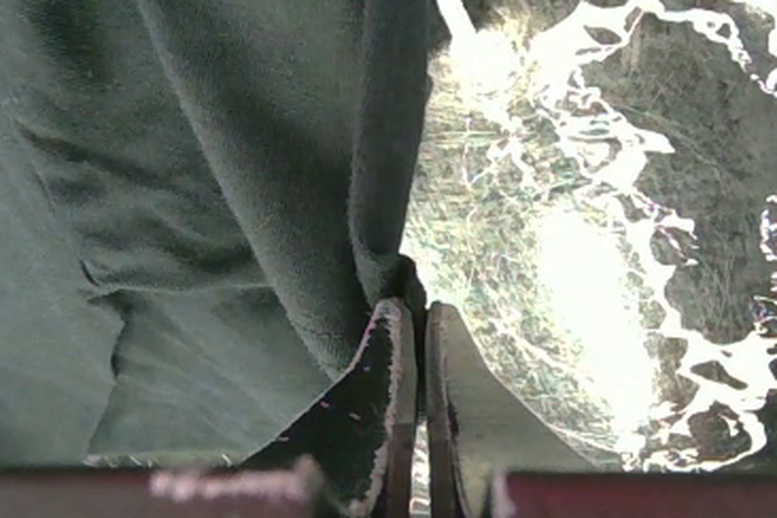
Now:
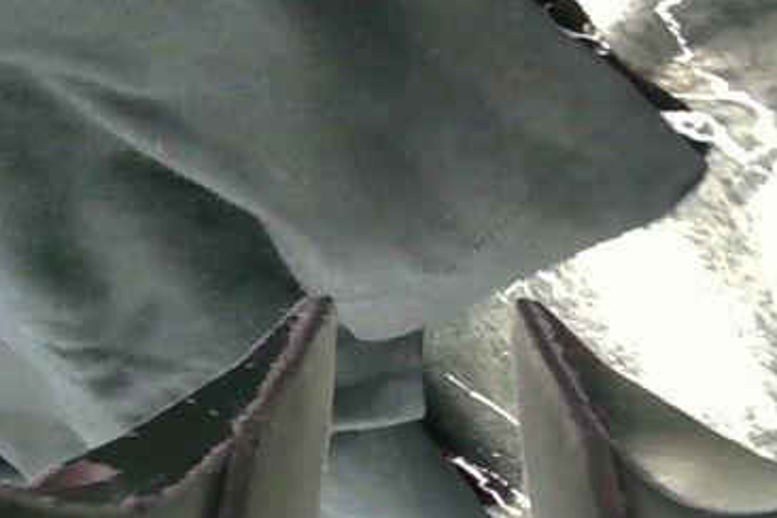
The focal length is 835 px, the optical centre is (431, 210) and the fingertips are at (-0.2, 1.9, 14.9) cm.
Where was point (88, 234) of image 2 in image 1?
[105, 7]
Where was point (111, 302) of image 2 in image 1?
[105, 95]
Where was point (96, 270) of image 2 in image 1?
[102, 51]
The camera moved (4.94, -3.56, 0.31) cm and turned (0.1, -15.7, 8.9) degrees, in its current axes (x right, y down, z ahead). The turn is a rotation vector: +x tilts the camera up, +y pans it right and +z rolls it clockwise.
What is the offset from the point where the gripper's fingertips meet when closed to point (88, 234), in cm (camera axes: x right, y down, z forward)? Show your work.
Match in image 1: (105, 7)
Lens distortion: small
Without the rotation = (105, 7) rotated by (-0.1, 15.7, -8.9) degrees = (323, 55)
Disparity in x = 323 - 88 = 235 px
Pixels from centre = 323 - 431 = -108 px
Depth = (focal length · move right - pixels from centre · move ahead) / disparity = (835 · 4.94 - (-108) · 0.31) / 235 = (4124.9 - (-33.48)) / 235 = 4158.38 / 235 = 17.7 cm
Right of the camera = (x - centre x) · depth / focal length = (88 - 431) · 17.7 / 835 = -7.3 cm
Down from the camera = (y - centre y) · depth / focal length = (234 - 210) · 17.7 / 835 = 0.5 cm
From the fingertips = (right, down, depth) - fingertips = (-7.3, 0.5, 17.7) - (-0.2, 1.9, 14.9) = (-7.1, -1.4, 2.8) cm
Between the fingers? no
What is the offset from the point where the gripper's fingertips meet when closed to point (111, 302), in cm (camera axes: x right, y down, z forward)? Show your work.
Match in image 1: (105, 95)
Lens distortion: small
Without the rotation = (105, 95) rotated by (-0.1, 15.7, -8.9) degrees = (335, 135)
Disparity in x = 335 - 111 = 224 px
Pixels from centre = 335 - 431 = -96 px
Depth = (focal length · move right - pixels from centre · move ahead) / disparity = (835 · 4.94 - (-96) · 0.31) / 224 = (4124.9 - (-29.76)) / 224 = 4154.66 / 224 = 18.5 cm
Right of the camera = (x - centre x) · depth / focal length = (111 - 431) · 18.5 / 835 = -7.1 cm
Down from the camera = (y - centre y) · depth / focal length = (302 - 210) · 18.5 / 835 = 2.0 cm
From the fingertips = (right, down, depth) - fingertips = (-7.1, 2.0, 18.5) - (-0.2, 1.9, 14.9) = (-6.9, 0.1, 3.6) cm
Between the fingers? no
